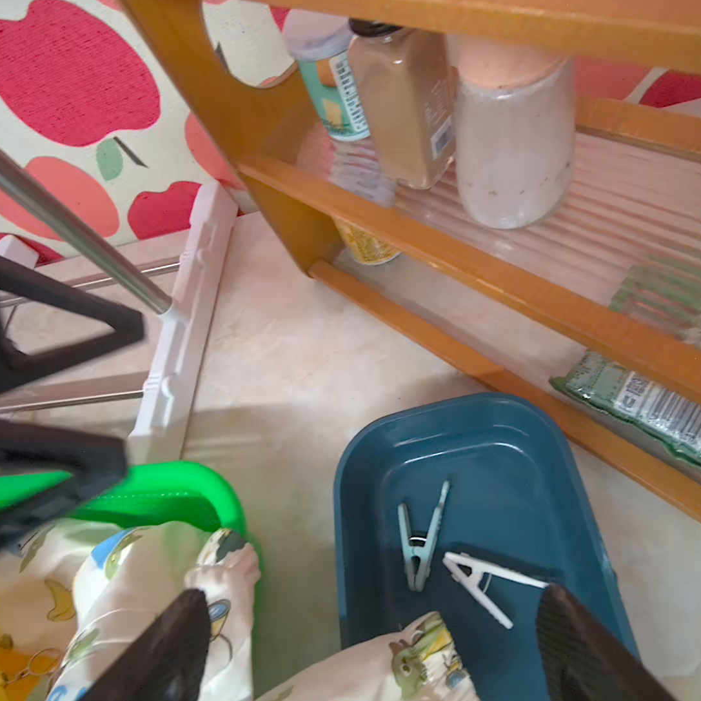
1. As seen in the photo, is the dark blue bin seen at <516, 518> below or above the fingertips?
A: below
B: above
B: above
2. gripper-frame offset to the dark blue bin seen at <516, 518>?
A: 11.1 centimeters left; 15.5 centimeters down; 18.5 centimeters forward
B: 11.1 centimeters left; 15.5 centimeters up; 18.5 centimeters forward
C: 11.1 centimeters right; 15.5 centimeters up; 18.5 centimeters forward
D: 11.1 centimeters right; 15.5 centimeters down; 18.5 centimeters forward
D: 11.1 centimeters right; 15.5 centimeters down; 18.5 centimeters forward
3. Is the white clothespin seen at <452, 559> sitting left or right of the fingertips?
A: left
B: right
B: right
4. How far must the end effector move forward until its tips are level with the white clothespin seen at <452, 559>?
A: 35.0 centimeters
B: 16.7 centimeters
B: 16.7 centimeters
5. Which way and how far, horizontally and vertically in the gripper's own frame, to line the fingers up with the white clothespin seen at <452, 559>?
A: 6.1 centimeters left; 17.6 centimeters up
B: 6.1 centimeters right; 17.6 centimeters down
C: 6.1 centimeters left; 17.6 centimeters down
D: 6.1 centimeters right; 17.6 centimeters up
B: 6.1 centimeters right; 17.6 centimeters down
